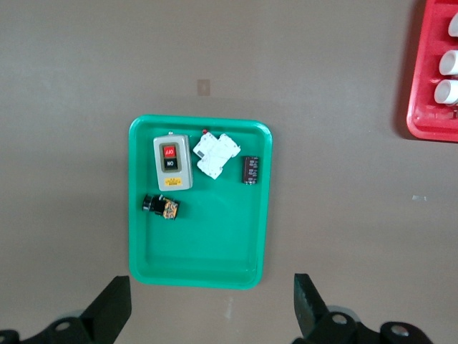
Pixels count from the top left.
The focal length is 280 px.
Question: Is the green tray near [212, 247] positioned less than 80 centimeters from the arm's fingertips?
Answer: Yes.

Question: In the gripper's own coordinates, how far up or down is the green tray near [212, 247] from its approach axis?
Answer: Down by 12.1 centimeters.

